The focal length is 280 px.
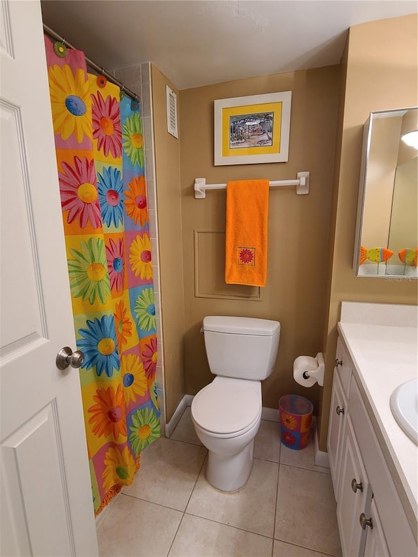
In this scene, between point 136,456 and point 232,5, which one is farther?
point 136,456

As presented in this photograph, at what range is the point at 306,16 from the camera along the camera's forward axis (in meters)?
1.16

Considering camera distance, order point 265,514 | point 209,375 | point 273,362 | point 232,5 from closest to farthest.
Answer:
point 232,5 → point 265,514 → point 273,362 → point 209,375

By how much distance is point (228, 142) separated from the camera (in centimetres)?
172

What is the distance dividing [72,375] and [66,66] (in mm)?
1109

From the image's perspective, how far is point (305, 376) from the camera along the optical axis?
162 cm

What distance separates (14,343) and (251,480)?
1452 millimetres

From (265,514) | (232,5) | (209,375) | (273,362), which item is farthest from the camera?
(209,375)

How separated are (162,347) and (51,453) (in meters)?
0.92

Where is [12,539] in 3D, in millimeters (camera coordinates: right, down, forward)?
(-485, 641, 693)

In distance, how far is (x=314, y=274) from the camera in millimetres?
1731

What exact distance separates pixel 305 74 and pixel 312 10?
449 millimetres

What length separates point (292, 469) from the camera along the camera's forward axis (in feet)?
5.27

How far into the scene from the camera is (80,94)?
1075 mm

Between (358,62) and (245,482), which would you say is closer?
(358,62)

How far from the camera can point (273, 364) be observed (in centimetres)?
176

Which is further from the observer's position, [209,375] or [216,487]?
[209,375]

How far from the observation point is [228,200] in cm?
170

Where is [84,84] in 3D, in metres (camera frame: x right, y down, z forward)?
(-0.48, -0.74, 1.08)

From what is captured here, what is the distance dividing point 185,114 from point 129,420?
1.84 meters

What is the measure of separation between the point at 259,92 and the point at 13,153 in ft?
4.78

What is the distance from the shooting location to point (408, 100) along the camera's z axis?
121cm

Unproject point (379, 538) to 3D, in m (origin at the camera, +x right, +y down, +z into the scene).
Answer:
(0.44, 0.66, 0.72)
